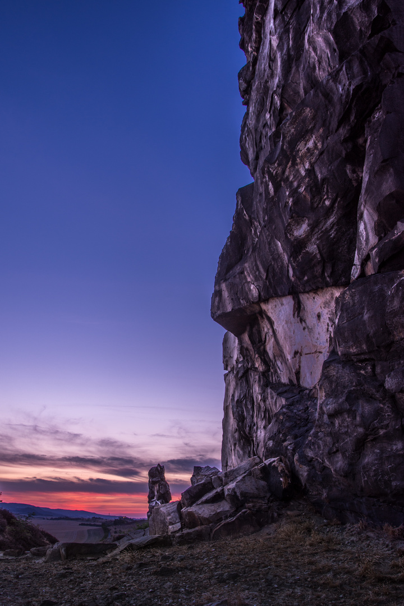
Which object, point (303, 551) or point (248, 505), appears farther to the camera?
point (248, 505)

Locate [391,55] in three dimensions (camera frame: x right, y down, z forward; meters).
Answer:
(10.47, -13.66, 20.66)

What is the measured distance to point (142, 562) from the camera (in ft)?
52.6

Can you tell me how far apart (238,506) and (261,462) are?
227 inches

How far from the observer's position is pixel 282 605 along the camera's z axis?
1055 cm

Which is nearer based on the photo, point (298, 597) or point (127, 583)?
point (298, 597)

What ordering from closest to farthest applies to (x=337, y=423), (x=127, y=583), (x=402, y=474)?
(x=127, y=583) → (x=402, y=474) → (x=337, y=423)

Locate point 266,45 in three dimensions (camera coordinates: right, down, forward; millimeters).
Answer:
(5811, -23067, 33594)

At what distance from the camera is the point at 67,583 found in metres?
14.3

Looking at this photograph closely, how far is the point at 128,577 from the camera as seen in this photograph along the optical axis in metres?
14.3

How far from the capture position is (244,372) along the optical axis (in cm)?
4334

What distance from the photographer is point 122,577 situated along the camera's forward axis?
1438 cm

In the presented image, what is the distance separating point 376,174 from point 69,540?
54396 mm

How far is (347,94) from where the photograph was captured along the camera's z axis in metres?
21.7

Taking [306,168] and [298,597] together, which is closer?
[298,597]

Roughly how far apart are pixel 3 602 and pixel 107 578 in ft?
12.8

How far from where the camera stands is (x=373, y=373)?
1844 centimetres

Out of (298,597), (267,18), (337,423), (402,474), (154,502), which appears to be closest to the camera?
(298,597)

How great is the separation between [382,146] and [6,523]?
38.1 m

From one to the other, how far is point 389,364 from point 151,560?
14.1m

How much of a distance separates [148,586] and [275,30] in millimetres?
38190

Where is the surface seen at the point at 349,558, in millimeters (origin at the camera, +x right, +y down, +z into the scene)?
(5448, 9417, 13805)

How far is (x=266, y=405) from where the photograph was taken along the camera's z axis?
3547 cm
